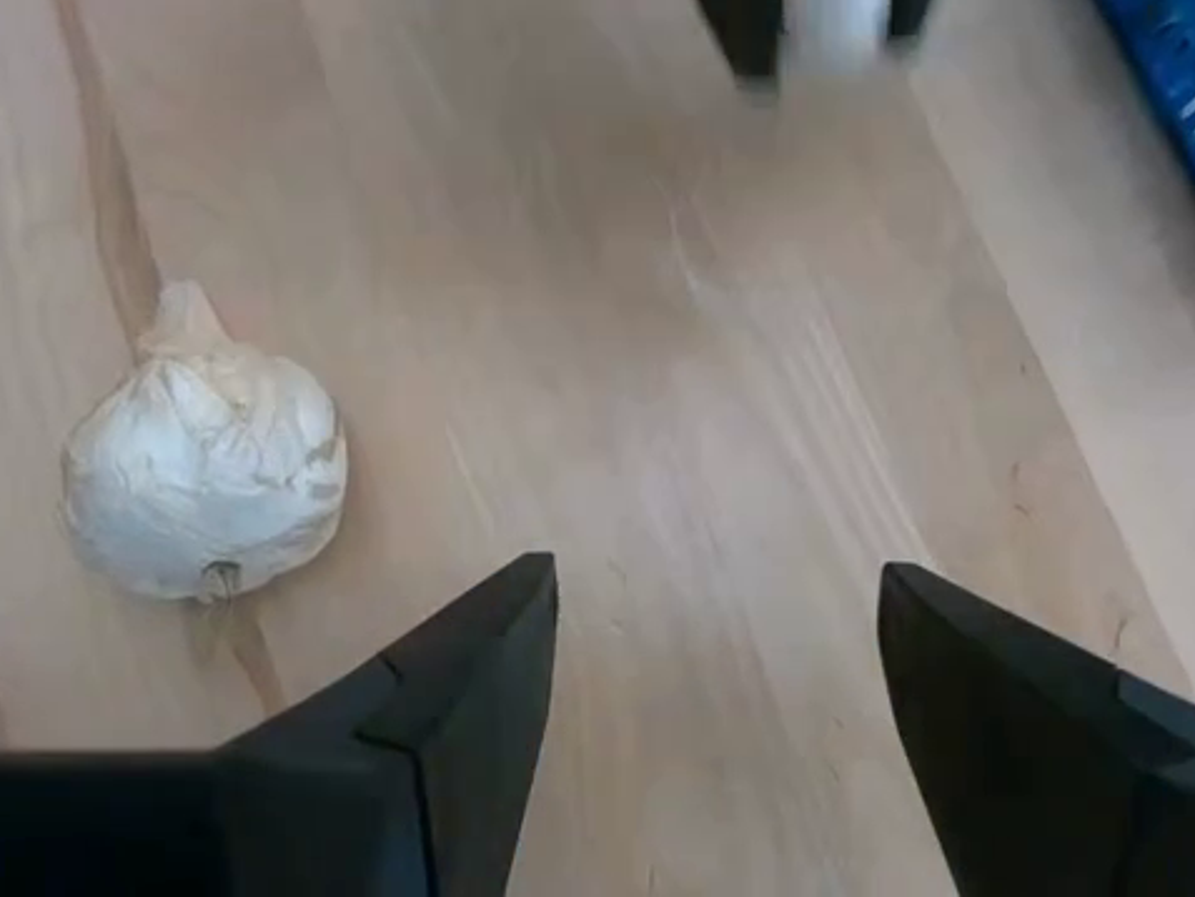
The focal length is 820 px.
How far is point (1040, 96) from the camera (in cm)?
21.8
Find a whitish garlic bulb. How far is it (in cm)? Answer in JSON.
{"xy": [204, 459], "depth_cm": 12.7}
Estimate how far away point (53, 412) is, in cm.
16.4
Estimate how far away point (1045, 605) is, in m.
0.186
